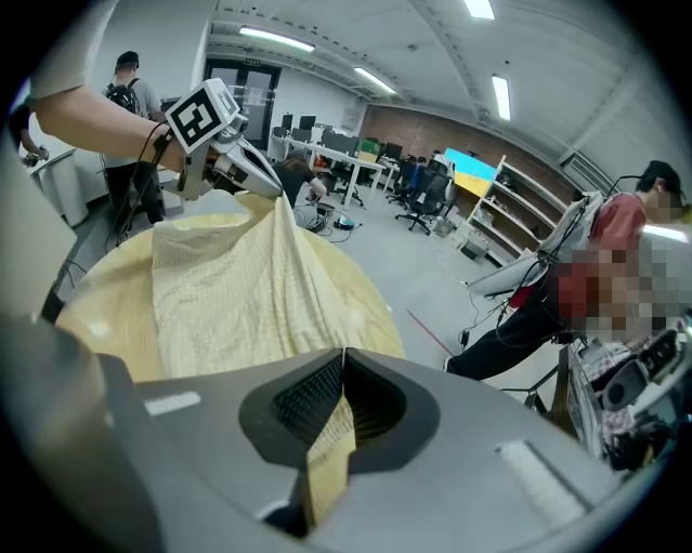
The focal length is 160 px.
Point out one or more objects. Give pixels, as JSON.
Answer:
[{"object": "pants", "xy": [226, 292]}]

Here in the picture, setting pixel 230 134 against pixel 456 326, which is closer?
pixel 230 134

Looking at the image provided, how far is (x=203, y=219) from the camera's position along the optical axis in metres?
0.300

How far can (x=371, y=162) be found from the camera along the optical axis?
204.9 cm

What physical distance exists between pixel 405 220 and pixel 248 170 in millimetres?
3129

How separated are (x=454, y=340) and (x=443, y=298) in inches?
19.09

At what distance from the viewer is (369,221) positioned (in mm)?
2386

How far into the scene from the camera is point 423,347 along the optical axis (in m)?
1.078

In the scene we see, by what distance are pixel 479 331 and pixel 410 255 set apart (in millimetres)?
1151

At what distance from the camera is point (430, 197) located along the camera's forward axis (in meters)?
2.189

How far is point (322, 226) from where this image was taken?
5.807 ft

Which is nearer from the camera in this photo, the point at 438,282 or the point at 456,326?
the point at 456,326

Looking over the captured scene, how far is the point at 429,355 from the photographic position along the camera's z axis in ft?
3.417

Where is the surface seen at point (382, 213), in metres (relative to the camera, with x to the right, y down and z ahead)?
(0.663, -1.127, 2.794)

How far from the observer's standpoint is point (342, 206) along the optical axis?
2.517m

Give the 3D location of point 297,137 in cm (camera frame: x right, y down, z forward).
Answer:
(-100.8, -283.9, 266.9)

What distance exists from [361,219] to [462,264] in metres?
1.773

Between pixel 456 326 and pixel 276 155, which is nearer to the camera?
pixel 456 326
